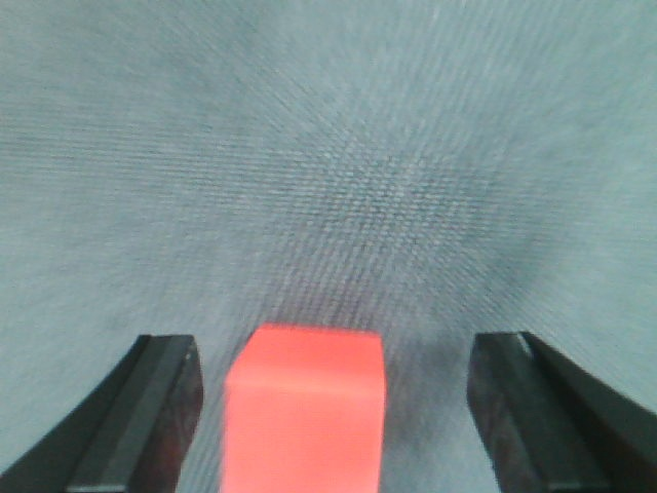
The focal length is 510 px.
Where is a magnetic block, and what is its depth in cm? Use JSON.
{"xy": [306, 385], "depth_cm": 11.0}
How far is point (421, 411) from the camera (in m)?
0.14
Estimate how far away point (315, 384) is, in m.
0.11
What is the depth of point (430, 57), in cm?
13.2
